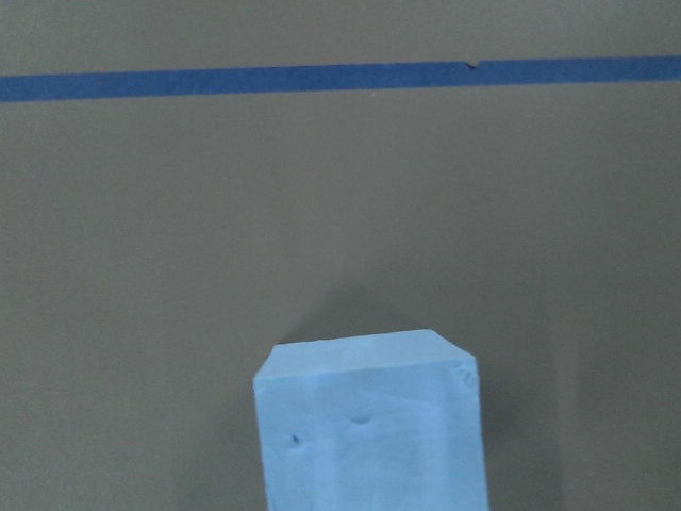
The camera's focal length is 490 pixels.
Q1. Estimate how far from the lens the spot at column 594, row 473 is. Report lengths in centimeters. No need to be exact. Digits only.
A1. 19

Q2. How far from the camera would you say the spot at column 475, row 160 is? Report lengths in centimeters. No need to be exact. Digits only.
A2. 19

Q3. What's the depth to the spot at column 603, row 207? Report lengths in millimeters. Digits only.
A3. 196

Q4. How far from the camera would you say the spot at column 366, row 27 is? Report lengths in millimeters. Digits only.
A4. 194

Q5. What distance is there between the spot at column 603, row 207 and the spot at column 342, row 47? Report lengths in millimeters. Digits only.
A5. 121

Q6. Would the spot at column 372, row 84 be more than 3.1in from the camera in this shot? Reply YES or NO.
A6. YES

